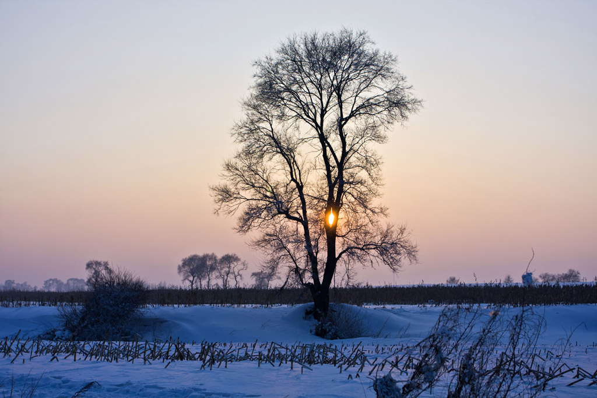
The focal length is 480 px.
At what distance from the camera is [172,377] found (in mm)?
6336

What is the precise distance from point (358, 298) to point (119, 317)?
16.8 m

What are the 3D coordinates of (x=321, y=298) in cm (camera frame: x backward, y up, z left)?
(-2228, -458, -107)

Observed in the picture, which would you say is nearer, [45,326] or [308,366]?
[308,366]

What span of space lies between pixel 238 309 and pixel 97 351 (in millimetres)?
15378

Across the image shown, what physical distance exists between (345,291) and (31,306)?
18.2m

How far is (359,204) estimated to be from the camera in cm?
2264

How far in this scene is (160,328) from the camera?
19.8m

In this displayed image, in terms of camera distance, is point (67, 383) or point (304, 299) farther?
point (304, 299)

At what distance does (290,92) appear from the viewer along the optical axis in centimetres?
2255

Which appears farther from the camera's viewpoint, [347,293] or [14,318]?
[347,293]

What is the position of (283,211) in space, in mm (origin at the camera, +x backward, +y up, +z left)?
(-22375, -569, 691)

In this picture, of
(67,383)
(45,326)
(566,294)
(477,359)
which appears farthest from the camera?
(566,294)

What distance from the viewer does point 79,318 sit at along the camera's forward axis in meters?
18.5

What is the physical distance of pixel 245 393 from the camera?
5.45 meters

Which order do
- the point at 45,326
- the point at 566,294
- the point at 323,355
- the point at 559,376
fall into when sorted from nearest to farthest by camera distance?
the point at 559,376 < the point at 323,355 < the point at 45,326 < the point at 566,294

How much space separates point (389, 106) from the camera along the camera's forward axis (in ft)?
75.2

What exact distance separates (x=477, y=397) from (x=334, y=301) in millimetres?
21452

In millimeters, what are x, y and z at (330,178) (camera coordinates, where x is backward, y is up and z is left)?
(-22297, 945, -1498)

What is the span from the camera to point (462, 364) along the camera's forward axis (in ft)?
14.6

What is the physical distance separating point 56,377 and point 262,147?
1758cm

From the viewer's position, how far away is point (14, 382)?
5.99 meters

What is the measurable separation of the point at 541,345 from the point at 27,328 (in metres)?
18.8
